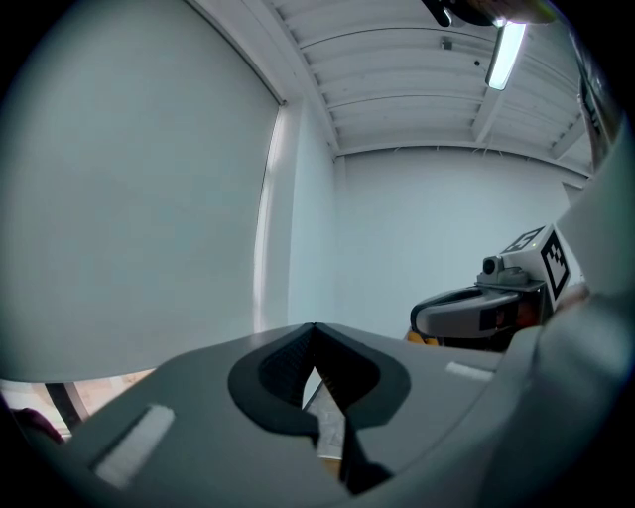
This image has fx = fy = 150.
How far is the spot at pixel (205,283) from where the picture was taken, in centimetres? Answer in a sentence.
That's 49 cm.
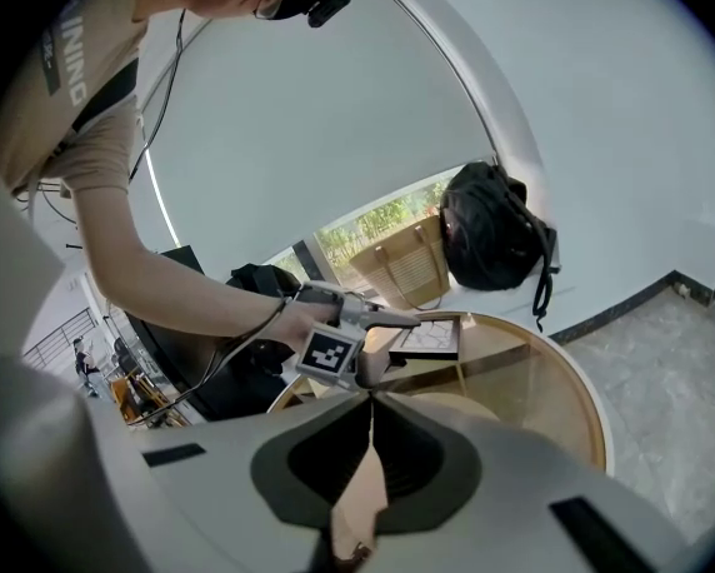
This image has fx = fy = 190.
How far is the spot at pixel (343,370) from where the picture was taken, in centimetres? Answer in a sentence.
That's 20 cm.
